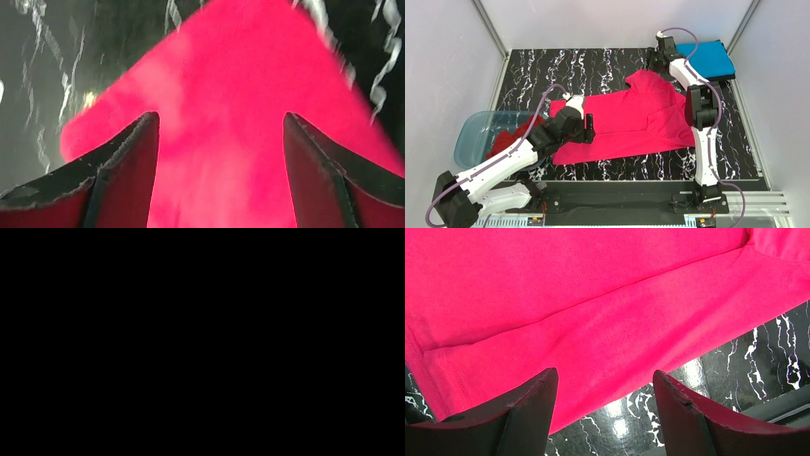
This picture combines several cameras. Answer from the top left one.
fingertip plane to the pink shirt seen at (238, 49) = 5.3 cm
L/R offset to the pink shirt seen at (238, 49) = right: 1.0 cm
